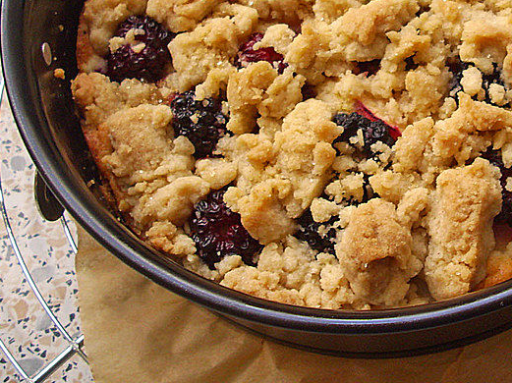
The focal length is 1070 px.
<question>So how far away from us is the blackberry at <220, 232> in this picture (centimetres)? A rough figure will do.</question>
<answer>It's about 40 cm away.</answer>
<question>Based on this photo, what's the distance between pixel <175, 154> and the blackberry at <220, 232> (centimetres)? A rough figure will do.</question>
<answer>Roughly 4 cm.</answer>
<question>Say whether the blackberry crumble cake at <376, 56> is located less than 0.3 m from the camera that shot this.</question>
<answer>No.</answer>
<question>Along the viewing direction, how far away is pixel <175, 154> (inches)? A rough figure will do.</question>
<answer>Around 16 in.</answer>
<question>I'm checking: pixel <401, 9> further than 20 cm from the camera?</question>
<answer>Yes.</answer>
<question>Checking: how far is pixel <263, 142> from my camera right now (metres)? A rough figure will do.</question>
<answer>0.41 m.</answer>
